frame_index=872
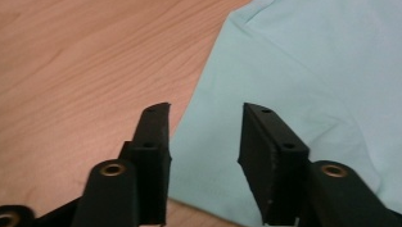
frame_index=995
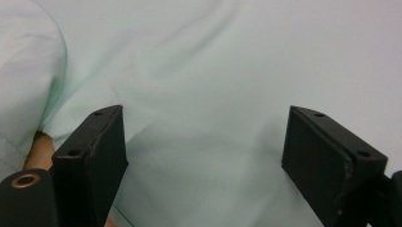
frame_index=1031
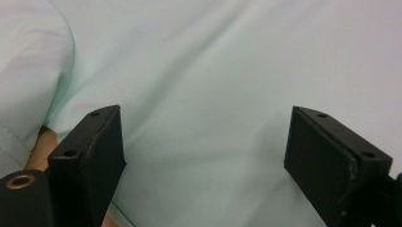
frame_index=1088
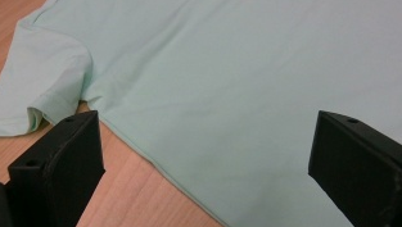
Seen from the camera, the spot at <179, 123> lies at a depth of 19.5 cm.
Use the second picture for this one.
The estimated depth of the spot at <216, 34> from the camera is 16.8 cm.
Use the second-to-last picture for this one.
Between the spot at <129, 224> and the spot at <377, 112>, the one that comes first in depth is the spot at <129, 224>.
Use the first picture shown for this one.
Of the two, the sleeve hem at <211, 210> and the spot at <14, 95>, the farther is the spot at <14, 95>.
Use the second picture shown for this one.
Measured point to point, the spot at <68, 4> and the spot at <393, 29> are 19.8 cm apart.
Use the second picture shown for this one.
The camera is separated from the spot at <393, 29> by 17.1 cm.
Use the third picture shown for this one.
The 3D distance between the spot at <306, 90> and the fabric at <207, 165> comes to 5.7 cm.
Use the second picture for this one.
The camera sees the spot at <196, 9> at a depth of 17.6 cm.
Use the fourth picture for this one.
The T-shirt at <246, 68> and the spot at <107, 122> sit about 11.1 cm from each other.
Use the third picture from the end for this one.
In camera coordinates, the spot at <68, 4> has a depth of 17.7 cm.
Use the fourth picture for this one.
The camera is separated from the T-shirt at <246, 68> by 21.1 cm.
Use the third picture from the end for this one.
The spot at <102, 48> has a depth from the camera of 16.4 cm.
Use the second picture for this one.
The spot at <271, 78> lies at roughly 15.9 cm from the camera.
